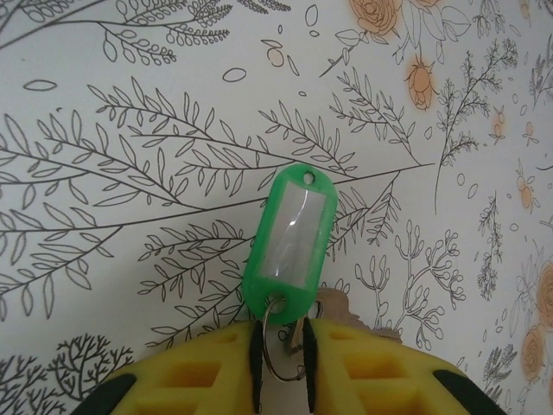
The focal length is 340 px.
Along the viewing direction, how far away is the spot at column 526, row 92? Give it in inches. 7.9 inches
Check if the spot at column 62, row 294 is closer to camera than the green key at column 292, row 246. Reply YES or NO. YES
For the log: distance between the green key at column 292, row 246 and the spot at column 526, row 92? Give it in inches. 7.7 inches
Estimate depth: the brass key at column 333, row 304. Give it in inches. 4.2 inches
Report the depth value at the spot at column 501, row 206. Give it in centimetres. 17.8 centimetres
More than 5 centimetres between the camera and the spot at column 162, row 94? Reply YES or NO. YES
